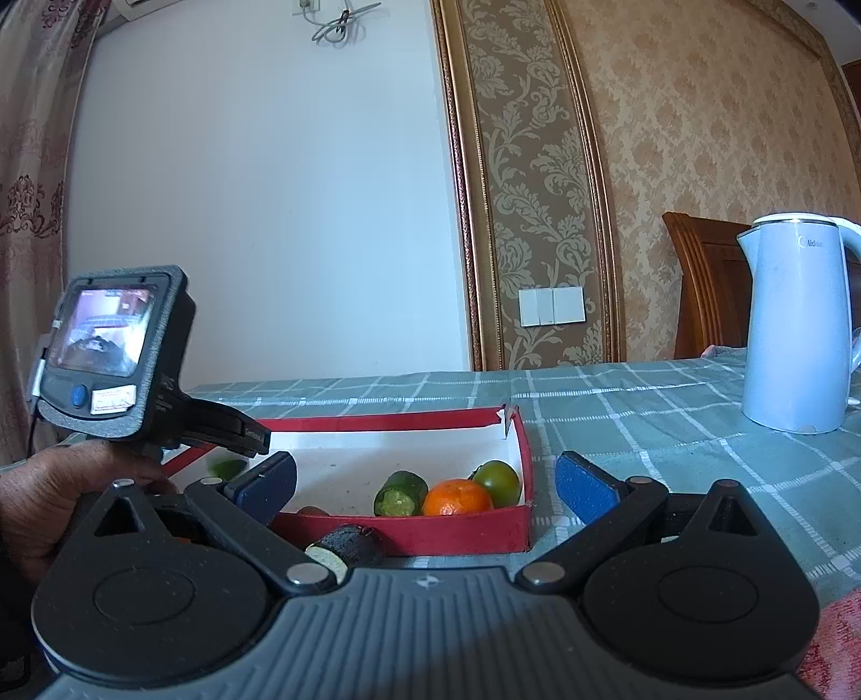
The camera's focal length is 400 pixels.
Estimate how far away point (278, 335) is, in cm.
98.4
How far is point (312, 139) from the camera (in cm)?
91.9
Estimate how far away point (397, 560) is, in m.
0.23
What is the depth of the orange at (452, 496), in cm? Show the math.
Physical size: about 4.2 cm
Opposite edges: (425, 498), (490, 494)
Size in pixels = sqrt((490 - 425)^2 + (498 - 494)^2) = 65 px
Depth = focal length * physical size / size in pixels = 400 * 4.2 / 65 = 25.8 cm
